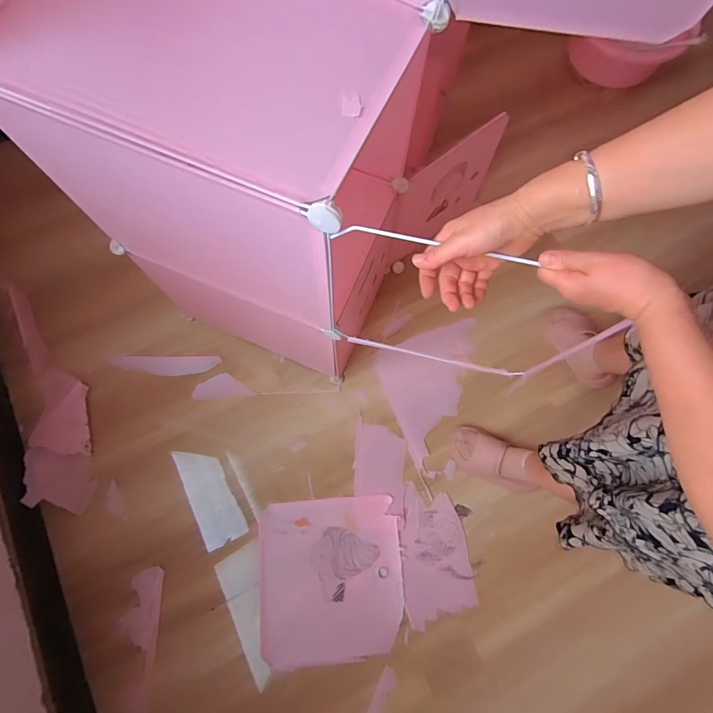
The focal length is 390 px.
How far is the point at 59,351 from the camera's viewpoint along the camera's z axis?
1131 millimetres

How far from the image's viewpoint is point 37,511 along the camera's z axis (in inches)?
38.13

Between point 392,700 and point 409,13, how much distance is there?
4.261 feet

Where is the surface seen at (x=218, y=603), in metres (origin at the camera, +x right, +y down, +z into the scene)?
(-0.326, 0.584, 0.930)

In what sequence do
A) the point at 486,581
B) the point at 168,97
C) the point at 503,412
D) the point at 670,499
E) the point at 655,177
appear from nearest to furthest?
the point at 655,177
the point at 670,499
the point at 168,97
the point at 486,581
the point at 503,412

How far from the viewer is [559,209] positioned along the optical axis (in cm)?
32.9

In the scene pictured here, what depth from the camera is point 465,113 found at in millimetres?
1520

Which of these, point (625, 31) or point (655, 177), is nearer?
point (655, 177)

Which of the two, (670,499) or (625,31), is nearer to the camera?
(670,499)

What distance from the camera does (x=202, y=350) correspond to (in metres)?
1.116

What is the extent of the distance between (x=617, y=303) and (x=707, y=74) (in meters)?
1.929

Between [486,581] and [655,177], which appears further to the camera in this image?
[486,581]

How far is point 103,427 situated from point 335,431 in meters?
0.627

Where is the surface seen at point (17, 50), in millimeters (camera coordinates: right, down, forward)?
(-441, -397, 510)

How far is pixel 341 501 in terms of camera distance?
3.272 feet

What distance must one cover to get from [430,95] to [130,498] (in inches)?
63.95

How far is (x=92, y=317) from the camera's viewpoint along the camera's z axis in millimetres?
1183

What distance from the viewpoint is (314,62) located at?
2.061 feet

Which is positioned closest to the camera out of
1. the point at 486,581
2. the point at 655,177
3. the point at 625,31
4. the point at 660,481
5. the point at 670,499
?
the point at 655,177

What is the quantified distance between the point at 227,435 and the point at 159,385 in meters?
0.240

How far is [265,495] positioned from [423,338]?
0.603m

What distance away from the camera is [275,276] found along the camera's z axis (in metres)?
0.691

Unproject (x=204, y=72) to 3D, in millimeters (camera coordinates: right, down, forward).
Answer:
(-253, -471, 652)
